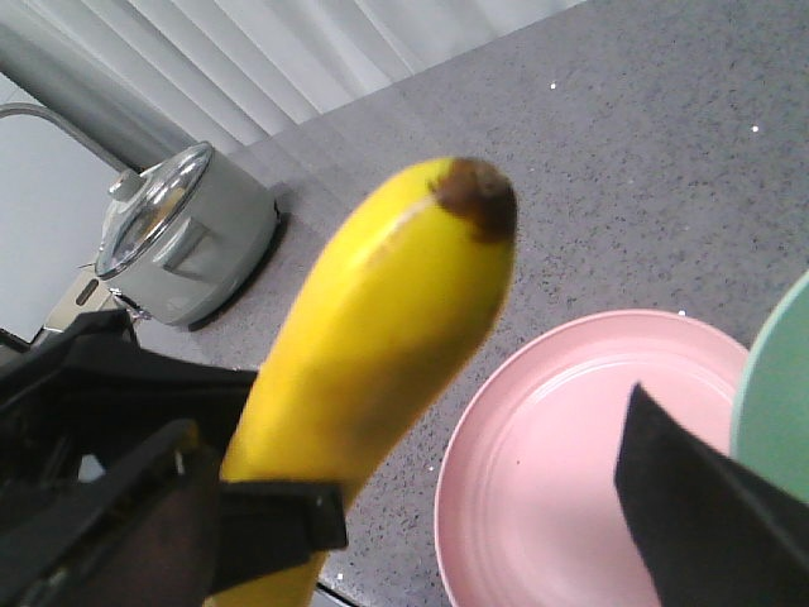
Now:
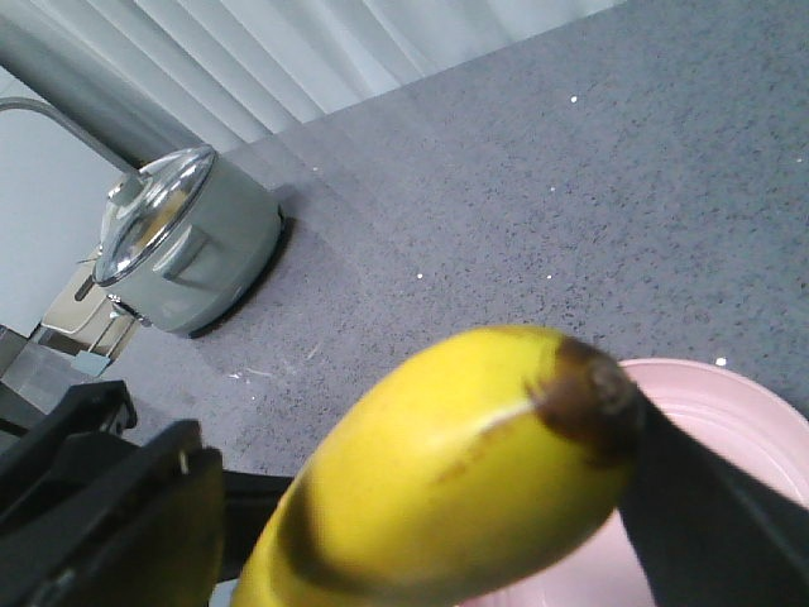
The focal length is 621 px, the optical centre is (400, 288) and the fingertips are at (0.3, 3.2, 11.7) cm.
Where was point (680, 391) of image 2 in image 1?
[641, 339]
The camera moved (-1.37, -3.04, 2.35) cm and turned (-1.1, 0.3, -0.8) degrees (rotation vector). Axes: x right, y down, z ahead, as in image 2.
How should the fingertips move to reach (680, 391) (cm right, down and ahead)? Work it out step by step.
Same point in image 1: (641, 339)
Lens distortion: small
Corrected for the turn = (641, 339) rotated by (1.1, -0.3, 0.8) degrees = (636, 330)
Shift in y = 330 - 391 = -61 px
Pixels from centre = 330 - 288 = 42 px
Depth = (focal length · move down - pixels from centre · move ahead) / shift = (621 · (-3.04) - 42 · 2.35) / (-61) = (-1887.84 - 98.7) / (-61) = -1986.54 / (-61) = 32.6 cm
Right of the camera = (x - centre x) · depth / focal length = (680 - 400) · 32.6 / 621 = 14.7 cm
Down from the camera = (y - centre y) · depth / focal length = (391 - 288) · 32.6 / 621 = 5.4 cm
From the fingertips = (right, down, depth) - fingertips = (14.7, 5.4, 32.6) - (0.3, 3.2, 11.7) = (14.4, 2.2, 20.9) cm
Would closing now pinch that exact spot? no
